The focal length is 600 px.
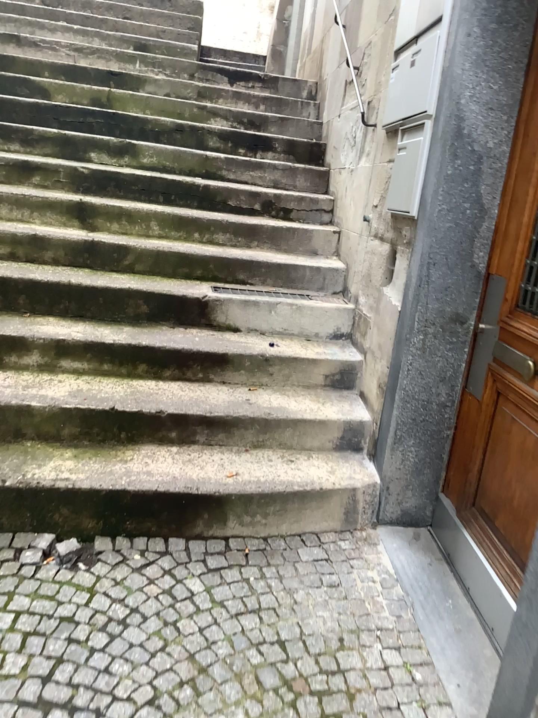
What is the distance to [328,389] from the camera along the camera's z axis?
103 inches

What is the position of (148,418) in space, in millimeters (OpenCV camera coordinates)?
(-461, 258, 2303)

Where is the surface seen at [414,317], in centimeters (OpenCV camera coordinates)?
(52, -12, 212)

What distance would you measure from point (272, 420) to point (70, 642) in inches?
43.6

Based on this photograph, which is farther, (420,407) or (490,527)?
(420,407)

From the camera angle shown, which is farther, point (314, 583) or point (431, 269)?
point (431, 269)

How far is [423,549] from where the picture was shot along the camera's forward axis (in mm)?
2139

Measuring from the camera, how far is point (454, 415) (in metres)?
2.21

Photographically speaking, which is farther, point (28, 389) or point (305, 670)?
point (28, 389)

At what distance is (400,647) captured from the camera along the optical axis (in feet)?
5.49

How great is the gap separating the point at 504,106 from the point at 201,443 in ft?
5.15

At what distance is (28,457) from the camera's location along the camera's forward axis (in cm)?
207

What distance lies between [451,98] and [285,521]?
1.54m

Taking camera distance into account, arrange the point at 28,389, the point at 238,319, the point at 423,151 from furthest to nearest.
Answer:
the point at 238,319
the point at 28,389
the point at 423,151

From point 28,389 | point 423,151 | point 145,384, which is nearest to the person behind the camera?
point 423,151

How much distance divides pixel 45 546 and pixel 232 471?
2.18 feet

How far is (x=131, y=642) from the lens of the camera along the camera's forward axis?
5.23 ft

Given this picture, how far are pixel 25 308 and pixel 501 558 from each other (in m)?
2.14

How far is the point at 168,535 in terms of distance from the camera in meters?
2.04

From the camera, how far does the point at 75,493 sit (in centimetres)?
198

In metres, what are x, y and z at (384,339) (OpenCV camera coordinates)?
(0.51, -0.05, 2.64)

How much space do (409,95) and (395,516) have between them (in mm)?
1563

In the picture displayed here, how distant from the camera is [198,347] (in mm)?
2588
